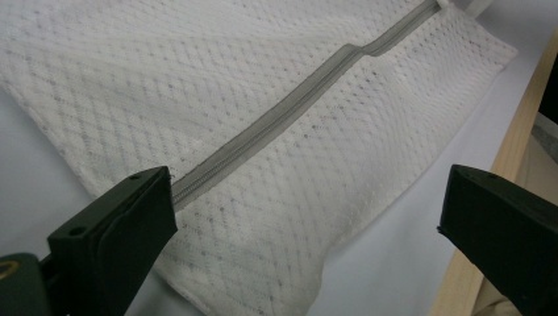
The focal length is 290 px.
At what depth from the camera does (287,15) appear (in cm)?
21.3

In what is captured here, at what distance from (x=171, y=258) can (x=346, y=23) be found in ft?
0.680

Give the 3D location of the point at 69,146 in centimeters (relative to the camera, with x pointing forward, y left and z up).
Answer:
(13.5, 10.0, 0.6)

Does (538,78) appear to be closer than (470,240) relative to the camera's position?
No

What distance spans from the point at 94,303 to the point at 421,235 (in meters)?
0.158

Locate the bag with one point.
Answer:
(296, 171)

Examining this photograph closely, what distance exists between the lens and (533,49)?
0.286 m

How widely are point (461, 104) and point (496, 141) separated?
0.037 metres

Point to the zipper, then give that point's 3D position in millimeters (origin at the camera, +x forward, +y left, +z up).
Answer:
(296,104), at (176, -11, 33)

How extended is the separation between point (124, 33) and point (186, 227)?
0.124 meters

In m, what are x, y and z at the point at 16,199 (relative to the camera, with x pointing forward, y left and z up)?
(0.121, 0.112, -0.018)

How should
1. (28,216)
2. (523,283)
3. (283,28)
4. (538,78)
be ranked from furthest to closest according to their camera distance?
(538,78)
(283,28)
(28,216)
(523,283)

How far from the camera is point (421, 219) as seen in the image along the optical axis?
0.545ft

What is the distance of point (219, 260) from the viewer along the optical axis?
0.127 metres

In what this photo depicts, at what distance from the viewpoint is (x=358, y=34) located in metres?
0.223

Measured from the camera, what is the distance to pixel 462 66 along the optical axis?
244 mm

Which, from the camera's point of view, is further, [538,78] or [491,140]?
[538,78]

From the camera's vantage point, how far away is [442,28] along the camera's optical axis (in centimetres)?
25.3

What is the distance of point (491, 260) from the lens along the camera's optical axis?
0.252 feet
